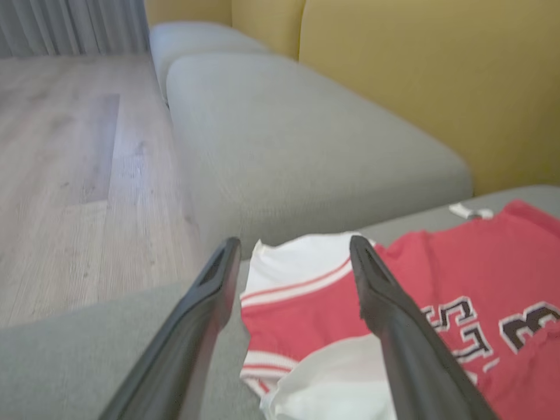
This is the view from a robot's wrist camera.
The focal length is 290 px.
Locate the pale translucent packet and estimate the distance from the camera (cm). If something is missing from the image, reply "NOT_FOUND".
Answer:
NOT_FOUND
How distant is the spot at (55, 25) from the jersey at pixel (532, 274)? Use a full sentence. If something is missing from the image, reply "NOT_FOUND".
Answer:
Measured in 3D, the distance from the jersey at pixel (532, 274) to the spot at (55, 25) is 358 cm.
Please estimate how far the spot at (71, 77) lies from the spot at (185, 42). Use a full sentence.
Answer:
In the real scene, the spot at (71, 77) and the spot at (185, 42) are separated by 120 cm, point to point.
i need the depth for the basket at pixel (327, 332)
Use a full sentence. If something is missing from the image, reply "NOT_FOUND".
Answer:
NOT_FOUND
